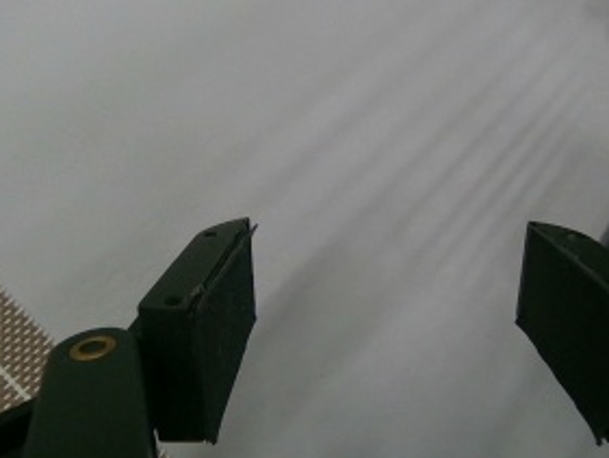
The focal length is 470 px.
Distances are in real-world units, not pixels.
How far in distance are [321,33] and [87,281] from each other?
0.11 meters

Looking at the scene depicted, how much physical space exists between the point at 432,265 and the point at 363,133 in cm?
5.0

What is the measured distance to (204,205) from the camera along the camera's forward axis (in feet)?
0.48

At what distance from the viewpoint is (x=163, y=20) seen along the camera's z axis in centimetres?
16.8

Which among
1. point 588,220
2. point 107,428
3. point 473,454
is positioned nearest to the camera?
point 107,428

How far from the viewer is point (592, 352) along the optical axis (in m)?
0.07

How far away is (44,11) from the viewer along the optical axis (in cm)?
16.5

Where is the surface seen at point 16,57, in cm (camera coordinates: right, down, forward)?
(-9.2, -5.5, 15.9)

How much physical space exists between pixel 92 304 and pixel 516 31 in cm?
18.0

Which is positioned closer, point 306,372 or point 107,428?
point 107,428

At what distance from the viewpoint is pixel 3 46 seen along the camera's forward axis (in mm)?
160

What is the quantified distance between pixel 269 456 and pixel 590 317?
0.09 m

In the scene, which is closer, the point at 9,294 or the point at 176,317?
the point at 176,317

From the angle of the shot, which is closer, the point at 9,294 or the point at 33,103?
the point at 9,294

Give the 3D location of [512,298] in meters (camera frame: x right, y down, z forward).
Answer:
(0.065, 0.022, 0.142)

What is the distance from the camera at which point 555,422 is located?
5.10 inches

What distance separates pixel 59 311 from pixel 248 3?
121 mm

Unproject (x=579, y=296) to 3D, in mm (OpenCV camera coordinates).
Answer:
(47, 11, 76)

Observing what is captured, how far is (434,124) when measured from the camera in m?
0.16

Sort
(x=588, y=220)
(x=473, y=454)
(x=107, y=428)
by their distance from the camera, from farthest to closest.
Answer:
1. (x=588, y=220)
2. (x=473, y=454)
3. (x=107, y=428)

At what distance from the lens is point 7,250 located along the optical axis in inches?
5.41

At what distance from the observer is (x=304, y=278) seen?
0.14 metres

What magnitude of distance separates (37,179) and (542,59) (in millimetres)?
182
